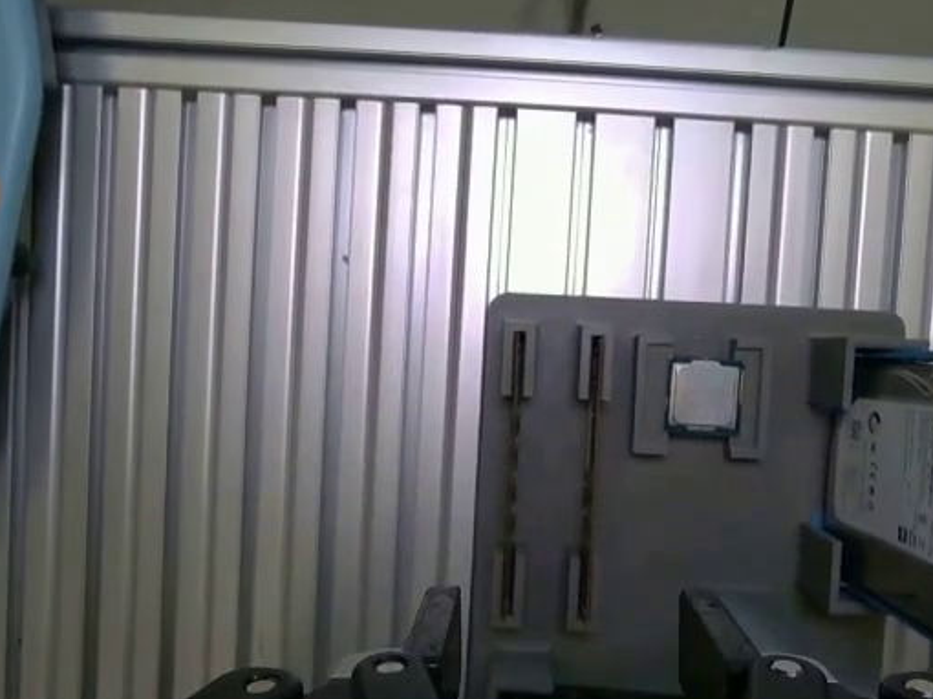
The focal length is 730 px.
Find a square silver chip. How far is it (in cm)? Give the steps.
Location: (703, 385)
Edges: (701, 434), (707, 361)
Apparent span = √((707 - 701)² + (434 - 361)²) = 73 px
Real span ≈ 3.5 cm
Distance from the camera = focal length · real span / apparent span = 730 · 3.5 / 73 = 35.0 cm
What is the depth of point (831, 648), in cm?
35.9
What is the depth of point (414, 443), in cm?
36.3
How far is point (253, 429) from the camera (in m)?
0.36
